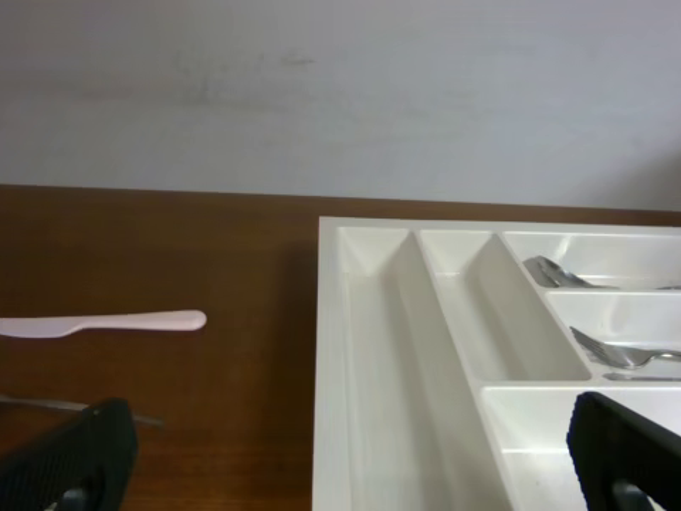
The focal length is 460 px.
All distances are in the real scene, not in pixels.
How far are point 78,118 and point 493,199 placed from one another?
0.537 meters

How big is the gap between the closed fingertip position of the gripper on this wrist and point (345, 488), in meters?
0.133

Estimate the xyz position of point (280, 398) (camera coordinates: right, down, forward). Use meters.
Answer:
(-0.041, 0.098, 0.317)

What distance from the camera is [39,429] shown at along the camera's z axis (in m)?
0.288

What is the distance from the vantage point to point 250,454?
10.95 inches

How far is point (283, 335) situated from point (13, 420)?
18.3 centimetres

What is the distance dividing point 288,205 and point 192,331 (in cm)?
25.4

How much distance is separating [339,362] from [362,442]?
0.188 ft

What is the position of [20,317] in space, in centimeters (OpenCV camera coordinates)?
(-25.8, 5.0, 37.8)

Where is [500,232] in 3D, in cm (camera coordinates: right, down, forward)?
(15.5, -2.3, 44.1)

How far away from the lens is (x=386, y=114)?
22.46 inches

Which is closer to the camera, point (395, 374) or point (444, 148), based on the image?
point (395, 374)

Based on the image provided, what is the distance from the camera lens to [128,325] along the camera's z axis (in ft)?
1.222

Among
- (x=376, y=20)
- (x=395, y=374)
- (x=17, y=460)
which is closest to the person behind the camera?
(x=17, y=460)

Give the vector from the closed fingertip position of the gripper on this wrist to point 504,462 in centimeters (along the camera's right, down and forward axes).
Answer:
(7.9, 6.9, 13.0)

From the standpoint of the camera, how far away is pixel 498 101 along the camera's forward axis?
56.5cm

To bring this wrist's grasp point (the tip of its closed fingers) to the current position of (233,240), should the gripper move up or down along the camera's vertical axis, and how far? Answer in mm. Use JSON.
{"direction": "up", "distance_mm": 50}

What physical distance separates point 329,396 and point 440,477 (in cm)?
8.7

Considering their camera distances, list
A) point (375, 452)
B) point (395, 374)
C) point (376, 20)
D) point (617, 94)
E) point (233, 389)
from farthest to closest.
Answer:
1. point (617, 94)
2. point (376, 20)
3. point (395, 374)
4. point (233, 389)
5. point (375, 452)

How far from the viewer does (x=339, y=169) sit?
604 mm

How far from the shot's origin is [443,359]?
0.317m

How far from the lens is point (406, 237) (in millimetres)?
441

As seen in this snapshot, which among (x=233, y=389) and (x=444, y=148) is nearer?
(x=233, y=389)

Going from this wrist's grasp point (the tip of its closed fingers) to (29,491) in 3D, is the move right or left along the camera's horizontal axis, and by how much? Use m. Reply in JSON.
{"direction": "left", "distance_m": 0.047}

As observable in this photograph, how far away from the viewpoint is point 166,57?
53.5 cm

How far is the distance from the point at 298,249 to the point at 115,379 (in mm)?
222

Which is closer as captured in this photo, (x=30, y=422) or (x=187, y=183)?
(x=30, y=422)
